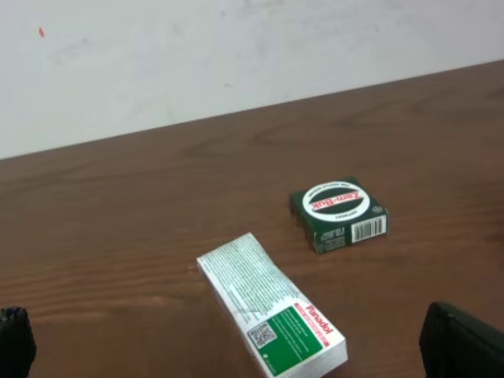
[request] Tell me the width of the green Zam-Buk box seen at [342, 216] in the real world.
[reply] 6.4 cm
